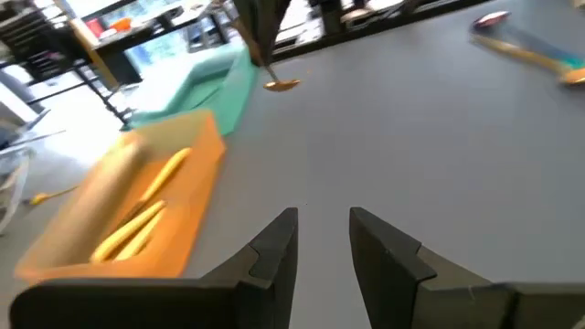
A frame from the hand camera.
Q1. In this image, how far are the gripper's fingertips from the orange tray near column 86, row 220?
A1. 0.433 m

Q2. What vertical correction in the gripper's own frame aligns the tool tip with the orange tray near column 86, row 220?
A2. 0.156 m down

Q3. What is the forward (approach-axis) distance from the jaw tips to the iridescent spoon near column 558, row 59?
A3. 0.297 m

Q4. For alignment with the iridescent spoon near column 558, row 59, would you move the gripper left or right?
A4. right

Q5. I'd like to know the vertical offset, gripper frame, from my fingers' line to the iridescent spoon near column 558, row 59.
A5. 0.057 m up

